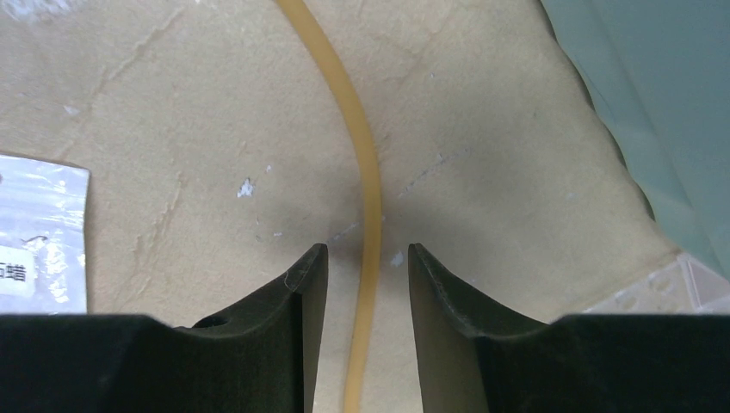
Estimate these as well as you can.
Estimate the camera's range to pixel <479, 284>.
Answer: Around 17.7 centimeters.
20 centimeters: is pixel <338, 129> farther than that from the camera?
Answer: no
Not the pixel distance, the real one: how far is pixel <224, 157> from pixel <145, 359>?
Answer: approx 11.9 centimeters
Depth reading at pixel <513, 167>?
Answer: Pixel <513, 167> sits about 15.8 centimeters away.
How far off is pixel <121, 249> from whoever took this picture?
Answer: 15.1 centimeters or so.
